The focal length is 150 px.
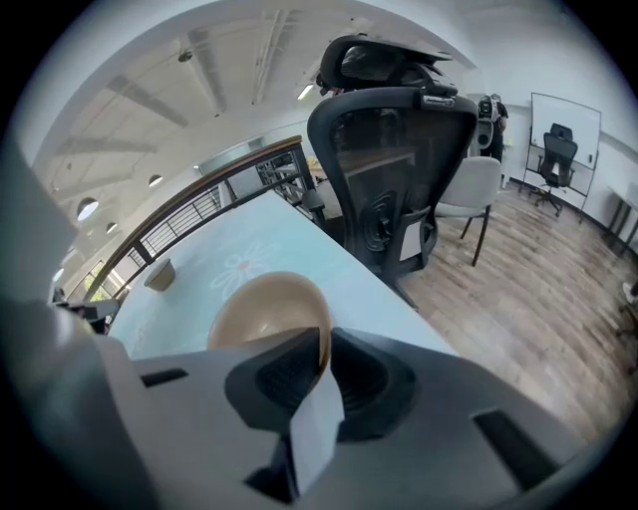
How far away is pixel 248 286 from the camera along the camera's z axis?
5.46 inches

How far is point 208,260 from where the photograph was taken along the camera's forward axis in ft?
1.183

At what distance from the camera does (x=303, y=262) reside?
0.242 metres

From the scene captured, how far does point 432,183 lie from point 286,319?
1.956ft

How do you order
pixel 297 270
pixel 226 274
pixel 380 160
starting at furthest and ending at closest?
pixel 380 160 > pixel 226 274 > pixel 297 270

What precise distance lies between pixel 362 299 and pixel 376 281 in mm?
30

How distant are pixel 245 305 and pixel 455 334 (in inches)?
41.56

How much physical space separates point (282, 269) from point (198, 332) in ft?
0.574

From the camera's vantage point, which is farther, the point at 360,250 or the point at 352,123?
the point at 360,250

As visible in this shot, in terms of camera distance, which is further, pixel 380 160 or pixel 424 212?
pixel 424 212

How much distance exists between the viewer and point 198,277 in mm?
308

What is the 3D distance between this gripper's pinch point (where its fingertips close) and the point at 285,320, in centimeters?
4.6

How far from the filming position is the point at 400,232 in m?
0.477

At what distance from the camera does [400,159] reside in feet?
1.092

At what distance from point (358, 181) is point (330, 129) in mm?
144

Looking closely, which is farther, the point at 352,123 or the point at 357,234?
the point at 357,234

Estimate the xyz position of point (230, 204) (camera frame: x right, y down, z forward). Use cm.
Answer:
(-59.7, -32.2, 83.9)

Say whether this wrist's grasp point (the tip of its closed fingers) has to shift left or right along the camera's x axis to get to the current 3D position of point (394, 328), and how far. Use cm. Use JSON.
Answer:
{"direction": "right", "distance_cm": 7.2}

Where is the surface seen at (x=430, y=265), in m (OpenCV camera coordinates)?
(0.814, 0.077, 1.044)

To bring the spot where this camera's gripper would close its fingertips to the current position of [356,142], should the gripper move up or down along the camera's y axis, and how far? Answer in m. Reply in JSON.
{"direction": "up", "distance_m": 0.291}

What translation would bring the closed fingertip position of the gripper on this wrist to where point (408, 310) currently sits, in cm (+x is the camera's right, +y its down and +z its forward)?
(9.0, 0.2, 3.0)

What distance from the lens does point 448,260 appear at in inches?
40.38

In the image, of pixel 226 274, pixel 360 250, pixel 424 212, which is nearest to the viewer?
pixel 226 274

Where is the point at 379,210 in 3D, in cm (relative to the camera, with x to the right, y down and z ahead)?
(17.5, -14.6, 46.6)

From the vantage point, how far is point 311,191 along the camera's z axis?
776mm

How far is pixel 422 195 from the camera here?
0.482 m

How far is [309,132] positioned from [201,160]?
685.0cm
